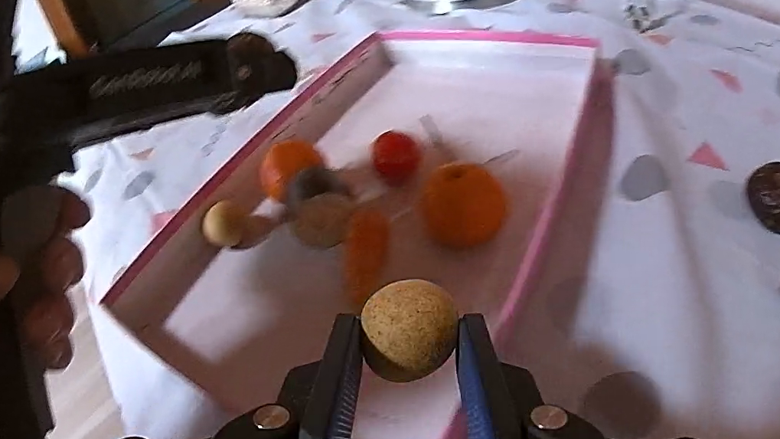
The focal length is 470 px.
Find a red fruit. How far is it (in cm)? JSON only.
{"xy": [397, 155], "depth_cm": 25.8}
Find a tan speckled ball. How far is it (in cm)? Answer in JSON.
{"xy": [409, 329], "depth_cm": 11.2}
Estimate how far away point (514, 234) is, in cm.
22.3
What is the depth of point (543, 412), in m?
0.08
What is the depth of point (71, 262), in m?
0.13
